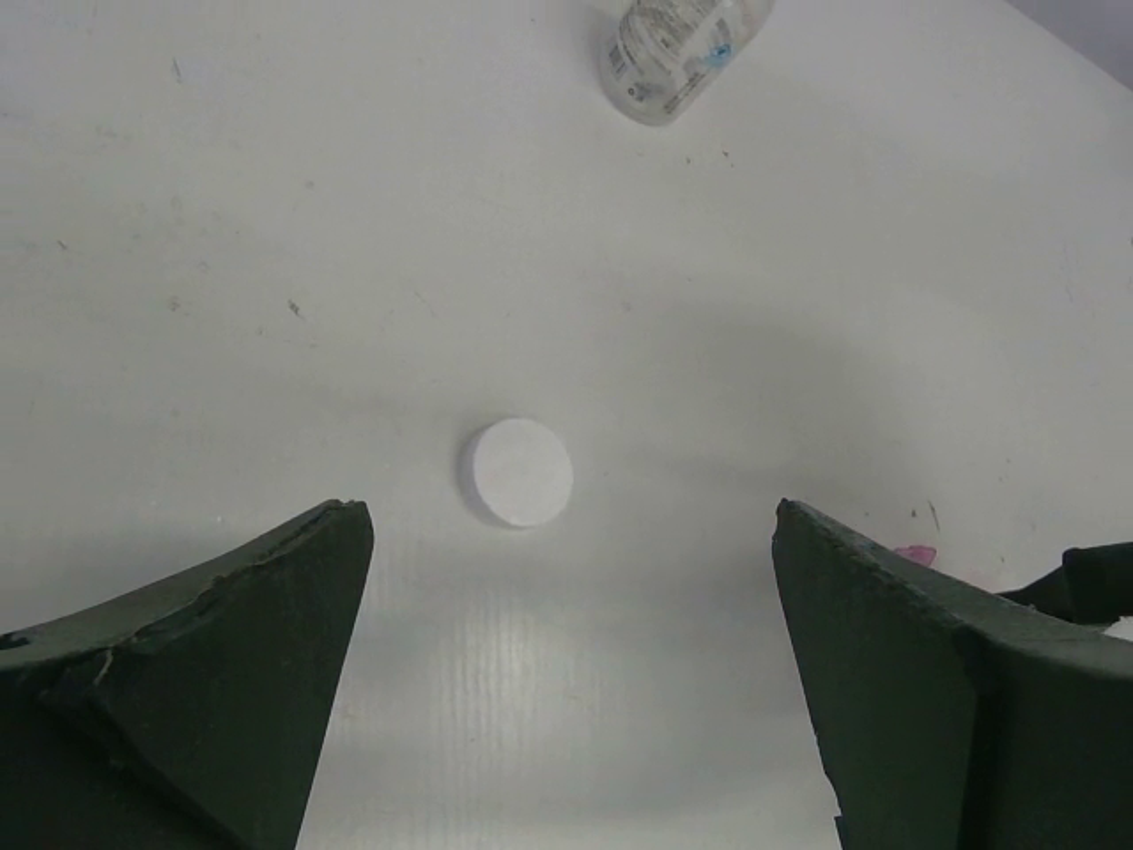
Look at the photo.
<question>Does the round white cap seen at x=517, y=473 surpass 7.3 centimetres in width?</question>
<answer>no</answer>
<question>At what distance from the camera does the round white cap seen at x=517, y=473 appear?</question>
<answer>Seen from the camera, the round white cap seen at x=517, y=473 lies at a depth of 24.0 centimetres.</answer>
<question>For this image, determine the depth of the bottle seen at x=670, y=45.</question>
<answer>Measured from the camera, the bottle seen at x=670, y=45 is 29.2 centimetres away.</answer>
